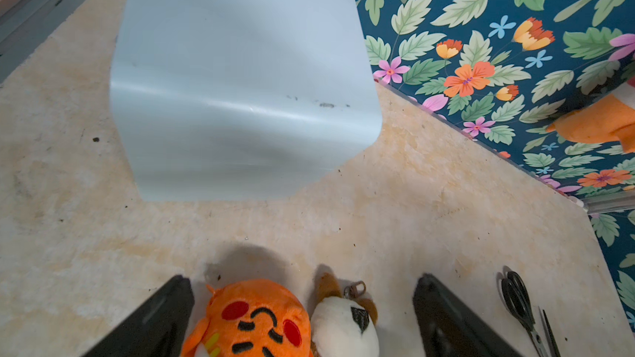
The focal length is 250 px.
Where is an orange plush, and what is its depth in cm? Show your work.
Location: (254, 326)
Edge pixels: (198, 322), (309, 322)
Size in pixels = 309 - 198 = 111 px
Physical size ≈ 8.3 cm
Distance = focal length × physical size / size in pixels = 250 × 8.3 / 111 = 18.7 cm
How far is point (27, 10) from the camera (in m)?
0.255
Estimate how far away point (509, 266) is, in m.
0.426
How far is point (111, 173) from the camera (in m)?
0.216
